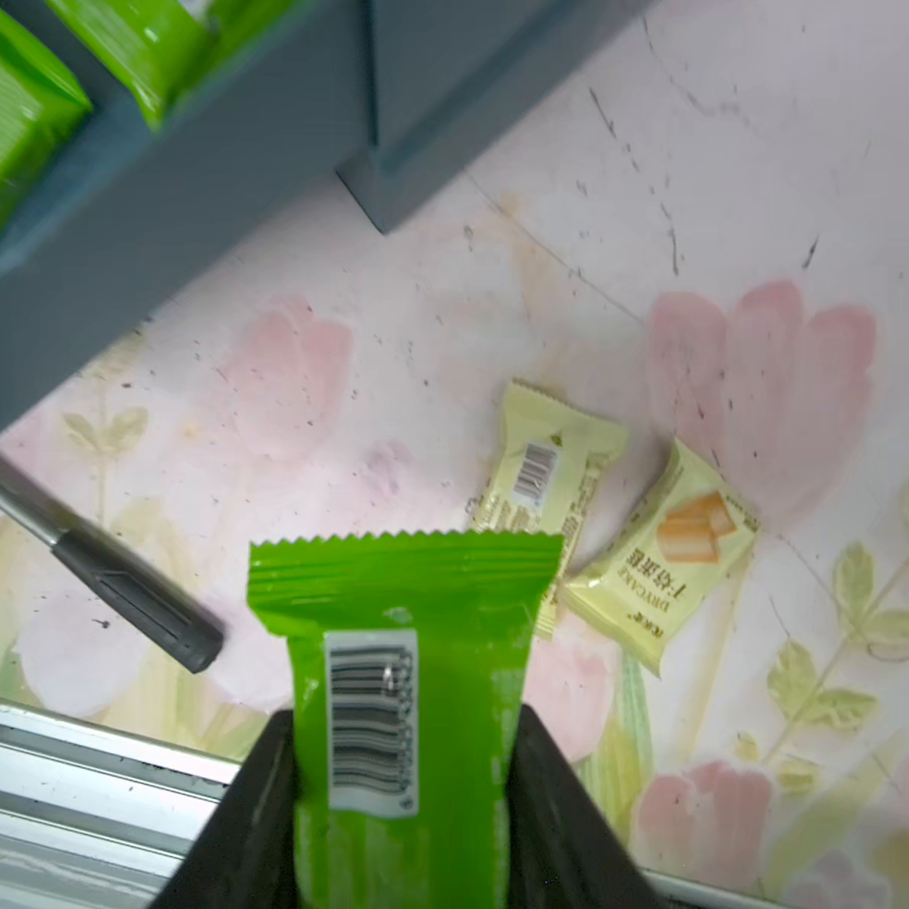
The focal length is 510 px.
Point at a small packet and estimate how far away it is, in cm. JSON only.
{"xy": [688, 535], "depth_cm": 21.2}
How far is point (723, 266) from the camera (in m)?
0.219
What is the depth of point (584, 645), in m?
0.234
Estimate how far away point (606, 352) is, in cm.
22.2
